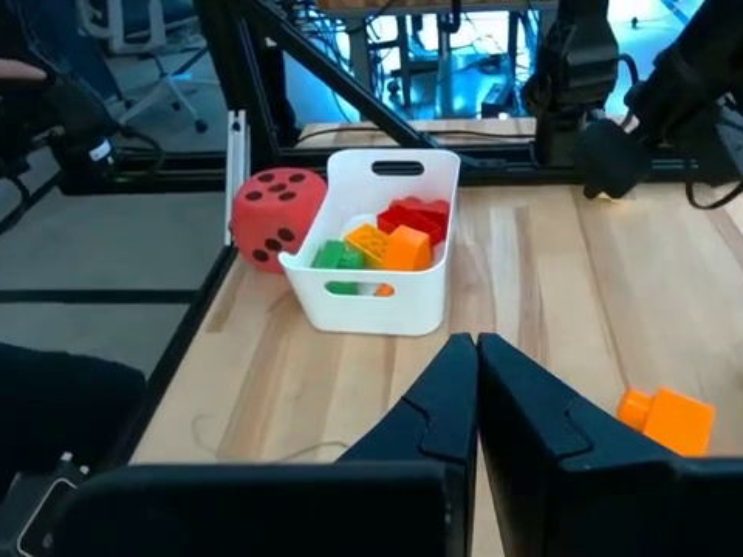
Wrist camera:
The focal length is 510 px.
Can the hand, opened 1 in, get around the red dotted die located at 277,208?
no
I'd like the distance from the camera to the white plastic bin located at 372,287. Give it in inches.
16.6 in
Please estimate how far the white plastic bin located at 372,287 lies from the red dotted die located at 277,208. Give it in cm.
12.5 cm
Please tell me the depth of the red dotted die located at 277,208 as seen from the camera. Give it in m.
0.464 m
